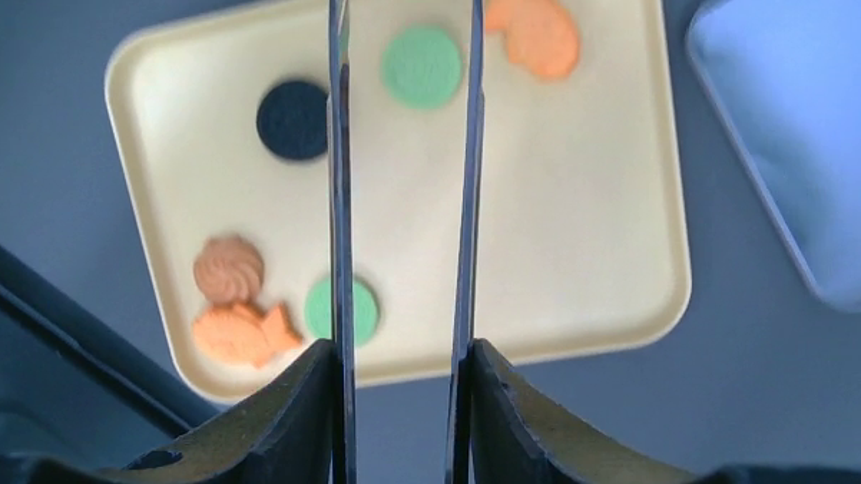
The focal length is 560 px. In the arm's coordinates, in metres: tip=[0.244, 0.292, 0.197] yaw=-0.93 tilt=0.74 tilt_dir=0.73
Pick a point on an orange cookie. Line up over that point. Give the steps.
Orange cookie: pixel (539, 29)
Going straight down, the gripper lands at: (433, 267)
Offset right in the picture ≈ 0.054 m
Offset up in the picture ≈ 0.127 m
Picture right, in the arm's axes = (cos(yaw), sin(yaw)) = (cos(-0.93), sin(-0.93)) = (0.598, -0.802)
Picture up, in the arm's axes = (-sin(yaw), cos(yaw)) = (0.802, 0.598)
Move = offset right * picture right + offset up * picture up = 0.054 * (0.598, -0.802) + 0.127 * (0.802, 0.598) = (0.134, 0.033) m
Goal = tip + move = (0.244, 0.292) + (0.134, 0.033) = (0.378, 0.325) m
Length of the move = sqrt(0.134^2 + 0.033^2) = 0.138 m
Already lined up (within 0.02 m)? 0.138 >= 0.02, so no
